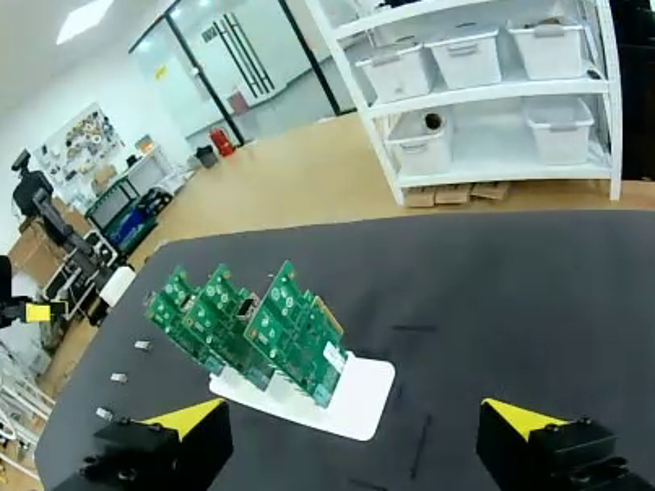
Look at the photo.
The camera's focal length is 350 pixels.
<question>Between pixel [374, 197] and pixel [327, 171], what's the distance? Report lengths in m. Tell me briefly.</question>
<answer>I'd say 0.69 m.</answer>
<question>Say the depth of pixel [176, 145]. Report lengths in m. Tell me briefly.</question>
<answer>It's about 4.80 m away.</answer>
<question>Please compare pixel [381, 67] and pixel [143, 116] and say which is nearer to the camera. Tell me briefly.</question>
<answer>Pixel [381, 67] is closest.</answer>
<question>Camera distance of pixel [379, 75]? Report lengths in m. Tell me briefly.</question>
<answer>Looks like 1.36 m.</answer>
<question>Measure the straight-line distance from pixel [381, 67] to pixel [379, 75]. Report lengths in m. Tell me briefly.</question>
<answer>Best guess: 0.04 m.</answer>
